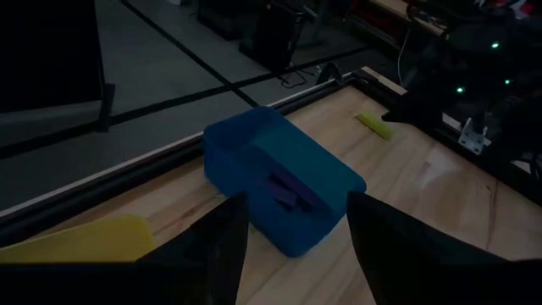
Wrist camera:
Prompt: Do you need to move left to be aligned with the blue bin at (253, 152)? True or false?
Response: true

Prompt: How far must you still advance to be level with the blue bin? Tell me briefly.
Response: That'd be 29.6 cm.

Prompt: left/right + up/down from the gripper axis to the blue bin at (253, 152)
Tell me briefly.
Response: Move 4.0 cm to the left and 8.4 cm down.

